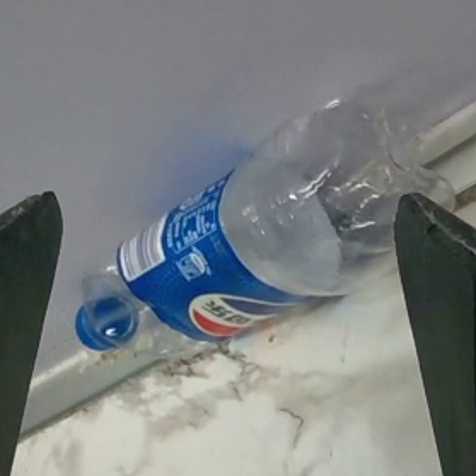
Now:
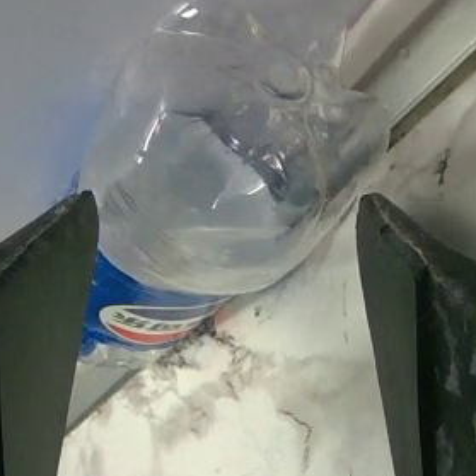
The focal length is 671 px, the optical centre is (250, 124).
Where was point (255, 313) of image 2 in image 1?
[268, 339]
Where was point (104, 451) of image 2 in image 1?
[85, 444]
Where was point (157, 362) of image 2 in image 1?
[163, 371]
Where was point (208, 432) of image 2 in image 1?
[207, 425]
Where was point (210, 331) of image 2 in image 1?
[223, 350]
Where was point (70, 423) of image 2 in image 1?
[39, 422]
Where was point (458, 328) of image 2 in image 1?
on the gripper
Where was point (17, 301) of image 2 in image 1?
on the gripper
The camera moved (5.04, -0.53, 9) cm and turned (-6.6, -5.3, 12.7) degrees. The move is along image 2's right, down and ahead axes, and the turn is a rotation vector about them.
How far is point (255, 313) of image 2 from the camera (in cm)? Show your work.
In image 1: (268, 339)
Lens distortion: small
With the camera's turn undone = (268, 339) rotated by (6.6, 5.3, -12.7) degrees = (366, 243)
Parallax in x = 366 - 255 = 111 px
Pixels from centre = 366 - 250 = 116 px
Depth = (focal length * move right - pixels from centre * move ahead) / parallax = (671 * 5.04 - 116 * 9) / 111 = (3381.84 - 1044) / 111 = 2337.84 / 111 = 21.1 cm
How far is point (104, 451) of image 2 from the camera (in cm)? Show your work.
In image 1: (85, 444)
Lens distortion: small
With the camera's turn undone = (85, 444) rotated by (6.6, 5.3, -12.7) degrees = (216, 370)
Parallax in x = 216 - 104 = 112 px
Pixels from centre = 216 - 250 = -34 px
Depth = (focal length * move right - pixels from centre * move ahead) / parallax = (671 * 5.04 - (-34) * 9) / 112 = (3381.84 - (-306)) / 112 = 3687.84 / 112 = 32.9 cm
